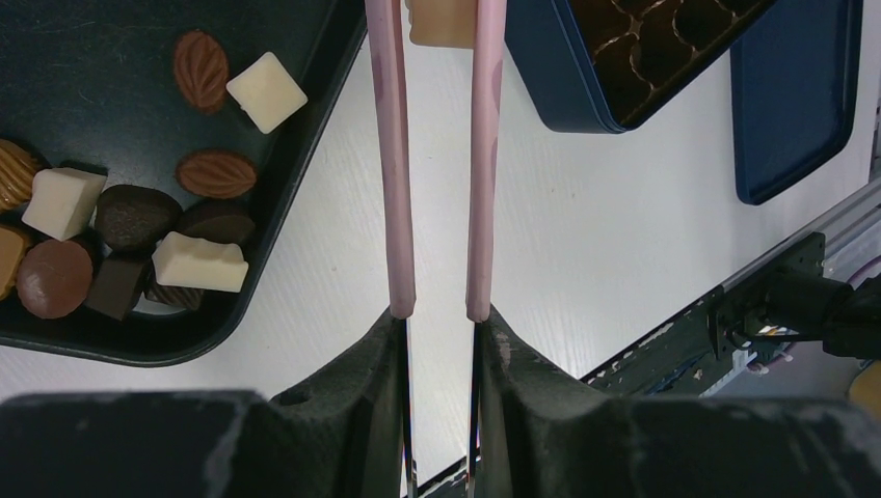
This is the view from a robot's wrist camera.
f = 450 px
<question>If the goal is to get the black tray @ <96, 109> nearer the photo's vertical midline, should I tap its left or right side?</question>
<answer>left</answer>
<question>Trimming one side off the image so that the black tray @ <96, 109> stays in, which side goes, the right or left?</question>
<answer>right</answer>
